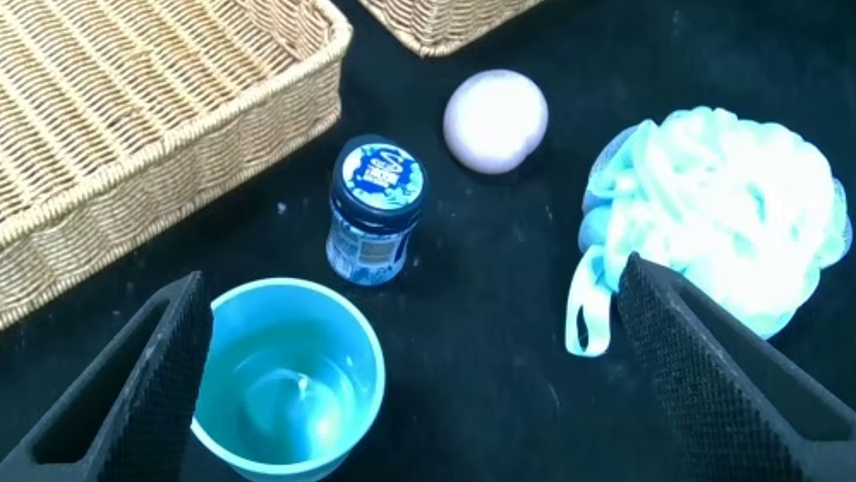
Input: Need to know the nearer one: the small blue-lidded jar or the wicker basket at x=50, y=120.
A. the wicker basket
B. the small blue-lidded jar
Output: B
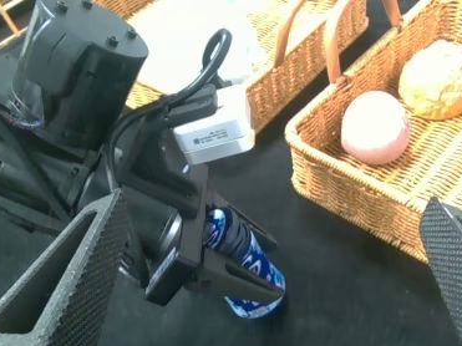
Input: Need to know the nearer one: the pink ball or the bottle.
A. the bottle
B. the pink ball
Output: A
